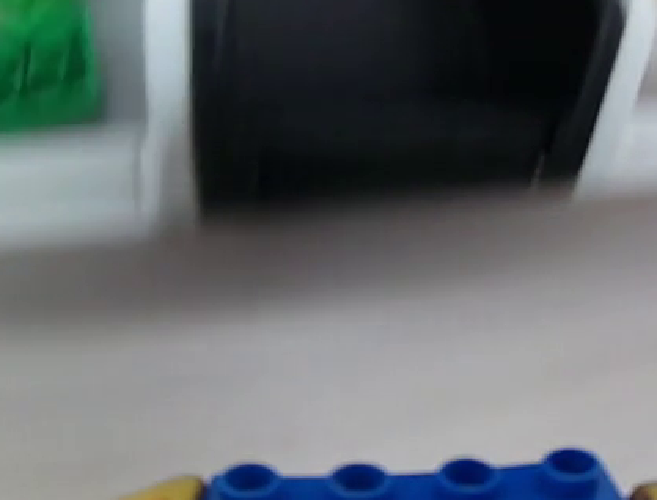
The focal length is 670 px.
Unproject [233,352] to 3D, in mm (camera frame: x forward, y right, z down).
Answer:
(209, -31, 33)

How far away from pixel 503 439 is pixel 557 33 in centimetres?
13.8

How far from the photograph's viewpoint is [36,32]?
187mm

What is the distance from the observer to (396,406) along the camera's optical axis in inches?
8.46

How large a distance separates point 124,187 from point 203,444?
85 mm

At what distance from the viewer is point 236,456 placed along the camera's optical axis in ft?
0.669

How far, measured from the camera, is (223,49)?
0.152m

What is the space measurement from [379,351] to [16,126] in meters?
0.139

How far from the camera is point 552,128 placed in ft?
0.628

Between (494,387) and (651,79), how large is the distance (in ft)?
0.490

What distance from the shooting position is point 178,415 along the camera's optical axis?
0.203m

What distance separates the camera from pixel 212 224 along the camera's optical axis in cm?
21.4

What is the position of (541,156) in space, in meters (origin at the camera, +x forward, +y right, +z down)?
(0.197, 0.066, -0.029)

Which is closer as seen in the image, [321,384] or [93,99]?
[93,99]

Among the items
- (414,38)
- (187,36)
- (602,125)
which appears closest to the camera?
(187,36)

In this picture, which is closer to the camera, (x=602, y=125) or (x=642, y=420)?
(x=602, y=125)

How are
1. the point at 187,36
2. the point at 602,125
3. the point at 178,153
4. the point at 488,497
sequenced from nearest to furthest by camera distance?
the point at 488,497 < the point at 187,36 < the point at 178,153 < the point at 602,125

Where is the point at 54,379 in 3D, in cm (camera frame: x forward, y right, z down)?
(19.7, -9.1, 4.3)

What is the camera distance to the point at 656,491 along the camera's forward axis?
81 mm

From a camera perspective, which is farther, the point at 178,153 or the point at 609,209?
the point at 609,209

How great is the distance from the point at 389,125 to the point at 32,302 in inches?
5.06

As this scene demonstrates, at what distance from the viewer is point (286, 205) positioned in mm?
188

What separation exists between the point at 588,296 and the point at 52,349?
191 millimetres
